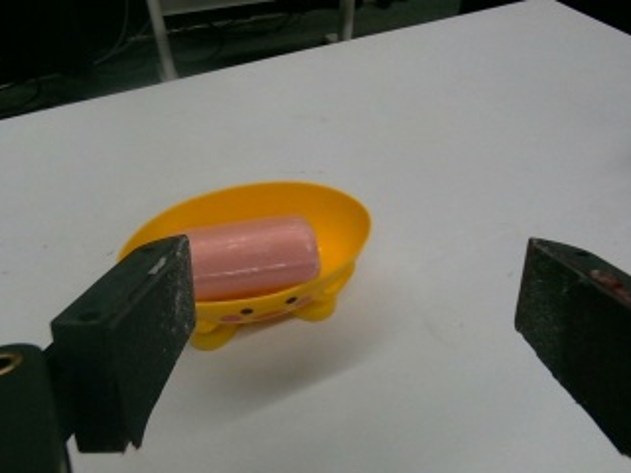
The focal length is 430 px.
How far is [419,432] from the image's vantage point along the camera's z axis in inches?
8.25

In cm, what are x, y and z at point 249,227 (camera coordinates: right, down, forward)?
(-3.1, -0.4, 19.8)

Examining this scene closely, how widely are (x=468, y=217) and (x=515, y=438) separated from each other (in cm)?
14.9

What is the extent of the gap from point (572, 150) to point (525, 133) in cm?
4.1

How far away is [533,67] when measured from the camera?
452 millimetres

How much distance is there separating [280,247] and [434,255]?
0.13 m

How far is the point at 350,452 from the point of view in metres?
0.20

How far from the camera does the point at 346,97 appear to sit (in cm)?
40.3

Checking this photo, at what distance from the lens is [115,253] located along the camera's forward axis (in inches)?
10.85

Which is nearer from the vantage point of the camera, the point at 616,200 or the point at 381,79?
the point at 616,200

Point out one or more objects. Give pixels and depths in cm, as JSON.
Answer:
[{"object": "side wall facing you", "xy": [261, 306], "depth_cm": 19.6}]

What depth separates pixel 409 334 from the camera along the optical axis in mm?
245

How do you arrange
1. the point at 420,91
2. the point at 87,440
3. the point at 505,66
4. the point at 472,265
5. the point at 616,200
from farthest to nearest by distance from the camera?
the point at 505,66 → the point at 420,91 → the point at 616,200 → the point at 472,265 → the point at 87,440

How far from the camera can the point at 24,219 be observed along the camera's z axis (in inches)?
11.47

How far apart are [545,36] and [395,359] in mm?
465

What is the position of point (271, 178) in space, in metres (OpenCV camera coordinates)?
(-0.034, -0.044, 0.326)

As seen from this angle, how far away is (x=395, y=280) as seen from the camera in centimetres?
26.8

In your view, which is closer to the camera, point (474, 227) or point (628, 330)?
point (628, 330)
